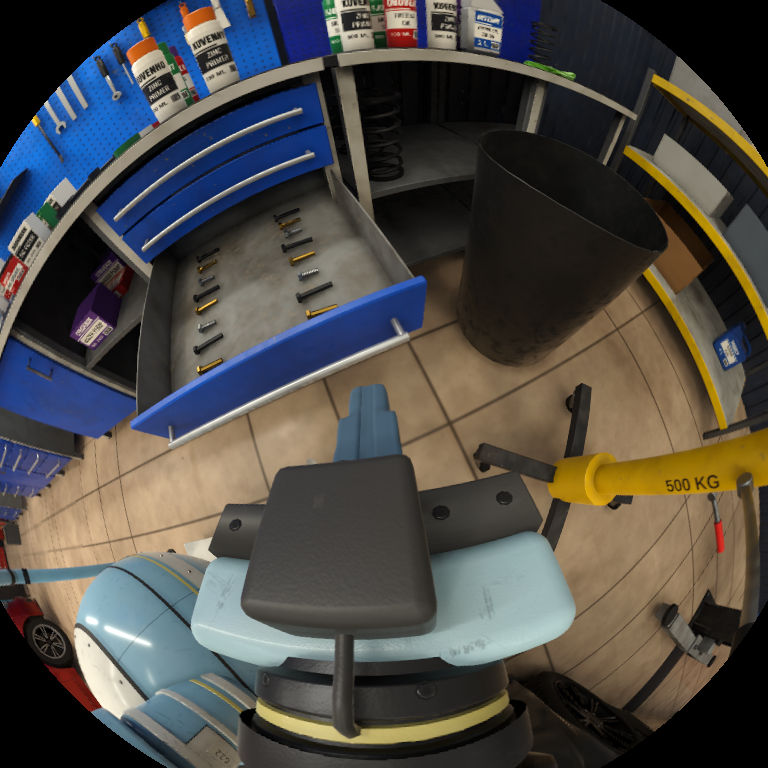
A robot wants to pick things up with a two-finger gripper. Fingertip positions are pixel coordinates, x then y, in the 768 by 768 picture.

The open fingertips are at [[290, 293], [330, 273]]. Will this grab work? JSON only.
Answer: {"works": false, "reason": "misses"}

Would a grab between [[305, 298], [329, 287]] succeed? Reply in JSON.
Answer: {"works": false, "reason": "too_narrow"}

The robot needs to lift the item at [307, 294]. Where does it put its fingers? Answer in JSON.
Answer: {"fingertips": [[296, 303], [336, 282]]}

